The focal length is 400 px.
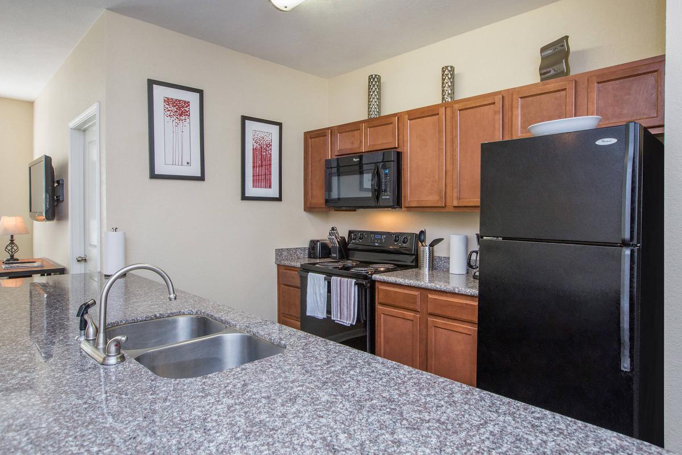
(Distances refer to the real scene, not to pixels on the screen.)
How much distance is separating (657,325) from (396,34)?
8.03 feet

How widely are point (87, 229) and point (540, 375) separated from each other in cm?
361

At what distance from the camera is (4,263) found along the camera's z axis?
3.88 metres

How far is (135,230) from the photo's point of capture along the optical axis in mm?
2762

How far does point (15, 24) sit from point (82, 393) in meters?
3.24

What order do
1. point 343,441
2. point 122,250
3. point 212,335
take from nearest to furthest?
point 343,441 → point 212,335 → point 122,250

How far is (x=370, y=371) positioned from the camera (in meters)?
1.01

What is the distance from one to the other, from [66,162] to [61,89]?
2.36 feet

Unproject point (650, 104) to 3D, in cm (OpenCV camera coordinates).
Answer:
(149, -59, 190)

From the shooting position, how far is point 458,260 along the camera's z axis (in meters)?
2.76

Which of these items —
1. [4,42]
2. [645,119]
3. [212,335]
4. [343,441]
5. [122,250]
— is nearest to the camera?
[343,441]

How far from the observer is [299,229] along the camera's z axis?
151 inches

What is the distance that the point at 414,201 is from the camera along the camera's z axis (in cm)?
292

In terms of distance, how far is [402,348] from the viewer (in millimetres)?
2559

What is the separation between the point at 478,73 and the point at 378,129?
83 cm

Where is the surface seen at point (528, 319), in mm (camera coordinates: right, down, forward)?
(846, 417, 1786)

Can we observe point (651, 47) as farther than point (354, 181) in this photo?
No

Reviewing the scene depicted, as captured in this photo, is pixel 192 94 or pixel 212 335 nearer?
pixel 212 335

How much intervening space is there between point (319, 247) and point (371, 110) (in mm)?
1329

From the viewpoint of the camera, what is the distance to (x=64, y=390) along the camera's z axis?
2.93ft

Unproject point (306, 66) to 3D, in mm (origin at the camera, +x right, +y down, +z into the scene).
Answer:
(-318, -1490, 3654)

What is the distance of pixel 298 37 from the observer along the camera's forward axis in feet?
9.94

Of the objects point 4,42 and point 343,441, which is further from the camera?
point 4,42
